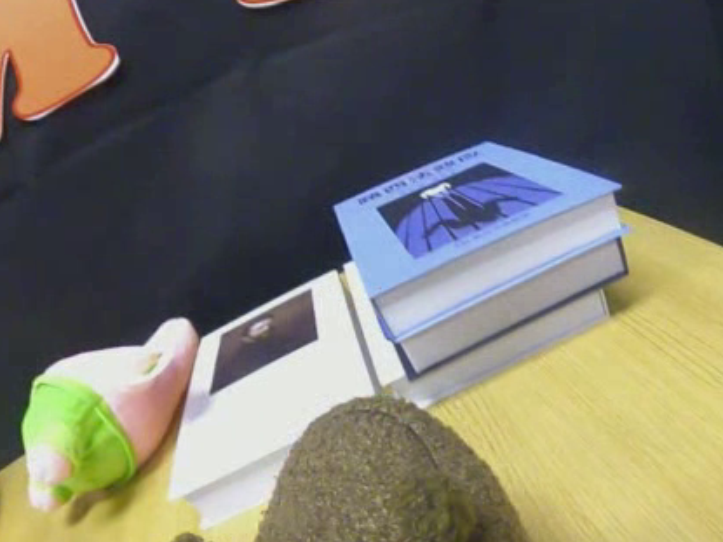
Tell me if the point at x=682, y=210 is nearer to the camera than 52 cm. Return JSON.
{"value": false}
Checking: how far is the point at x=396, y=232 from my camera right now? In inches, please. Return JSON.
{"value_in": 15.4}
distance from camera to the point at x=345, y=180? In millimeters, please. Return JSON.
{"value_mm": 726}
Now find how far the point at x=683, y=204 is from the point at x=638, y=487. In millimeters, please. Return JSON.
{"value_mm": 628}
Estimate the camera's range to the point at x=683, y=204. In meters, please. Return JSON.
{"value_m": 0.714}
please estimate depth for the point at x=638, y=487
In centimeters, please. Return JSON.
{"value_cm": 22.7}
